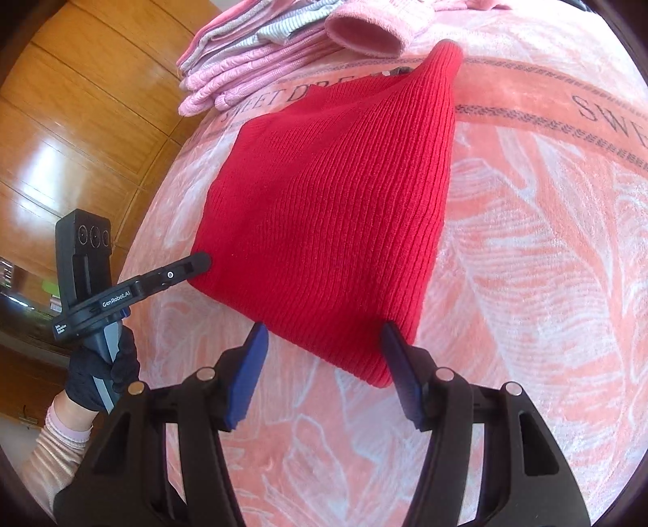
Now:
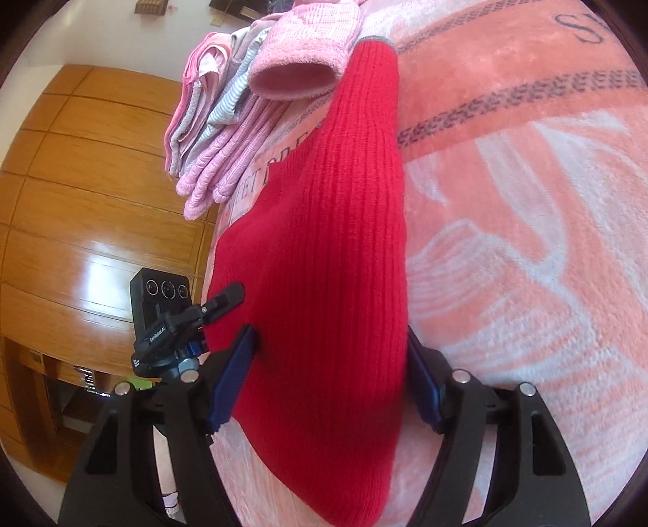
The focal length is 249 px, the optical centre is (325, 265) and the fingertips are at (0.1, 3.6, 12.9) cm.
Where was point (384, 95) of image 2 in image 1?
[450, 87]
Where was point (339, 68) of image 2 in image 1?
[405, 46]
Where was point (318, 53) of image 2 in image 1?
[397, 29]
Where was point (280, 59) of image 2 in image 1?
[368, 17]
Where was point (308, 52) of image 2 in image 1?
[391, 24]
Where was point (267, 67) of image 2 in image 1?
[354, 17]
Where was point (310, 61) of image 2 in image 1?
[390, 30]
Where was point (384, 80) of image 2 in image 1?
[452, 77]
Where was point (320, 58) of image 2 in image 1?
[398, 33]
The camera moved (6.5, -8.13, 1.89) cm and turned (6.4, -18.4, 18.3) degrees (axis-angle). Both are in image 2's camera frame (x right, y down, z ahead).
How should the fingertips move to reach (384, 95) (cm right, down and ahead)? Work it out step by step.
In image 1: (450, 87)
Lens distortion: too large to triangulate
Depth by eye ≈ 11.4 cm
Right of the camera ≈ 3.4 cm
Down from the camera ≈ -9.6 cm
From the fingertips = (right, down, depth) - fingertips = (3.4, -9.6, 11.4) - (0.1, 3.6, 12.9) = (3.3, -13.2, -1.5) cm
If I closed now, would that point be between the fingertips? no
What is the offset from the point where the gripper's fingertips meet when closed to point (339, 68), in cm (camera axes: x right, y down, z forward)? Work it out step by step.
In image 1: (405, 46)
Lens distortion: significant, but it mostly cancels in the depth
Corrected for the turn = (405, 46) rotated by (-6.4, 18.4, -18.3) degrees = (416, 44)
Shift in x = 416 - 339 = 77 px
Pixels from centre = 416 - 325 = 91 px
Depth = (focal length * move right - pixels from centre * move ahead) / shift = (249 * 6.5 - 91 * 1.89) / 77 = (1618.5 - 171.99) / 77 = 1446.51 / 77 = 18.8 cm
Right of the camera ≈ 1.4 cm
Down from the camera ≈ -19.4 cm
From the fingertips = (right, down, depth) - fingertips = (1.4, -19.4, 18.8) - (0.1, 3.6, 12.9) = (1.3, -23.0, 5.9) cm
If I closed now, would that point be between the fingertips? no
